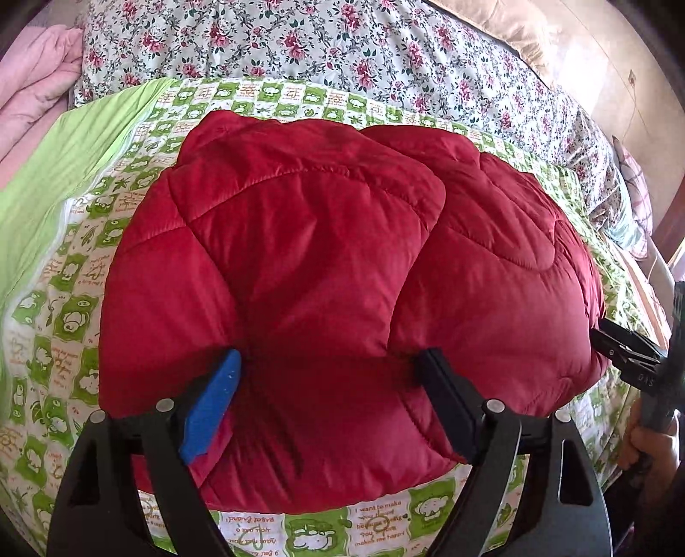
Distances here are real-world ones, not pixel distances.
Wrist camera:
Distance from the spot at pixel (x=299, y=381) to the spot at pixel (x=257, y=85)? 484 mm
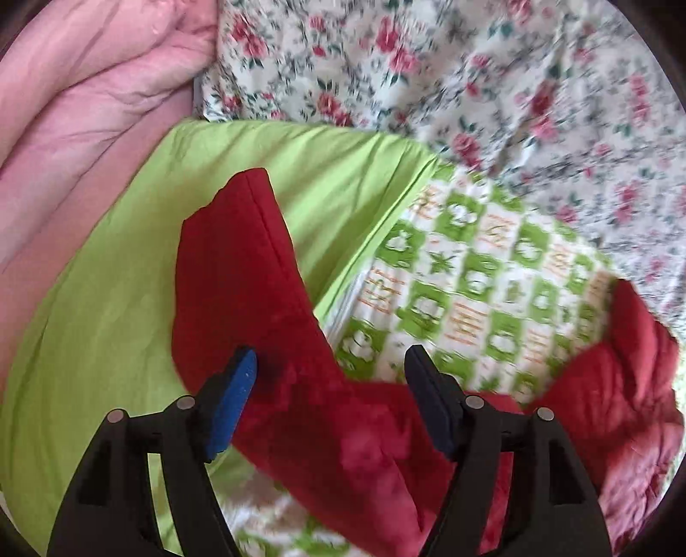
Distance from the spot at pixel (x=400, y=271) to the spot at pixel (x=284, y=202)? 129 mm
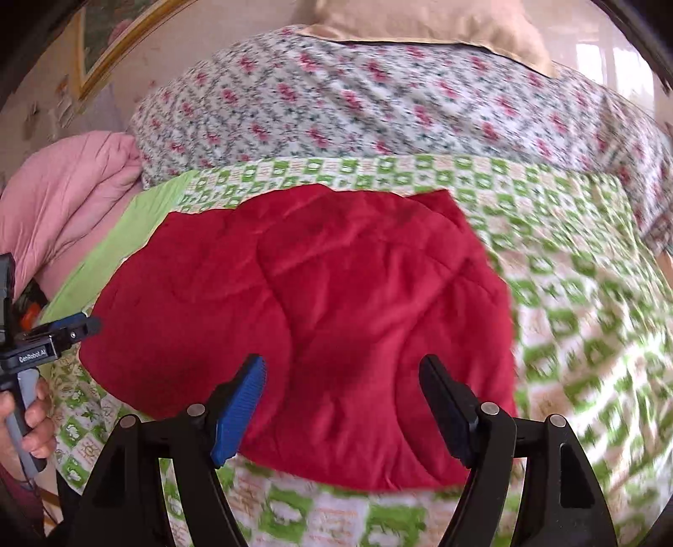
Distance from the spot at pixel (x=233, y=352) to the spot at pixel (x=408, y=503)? 160 mm
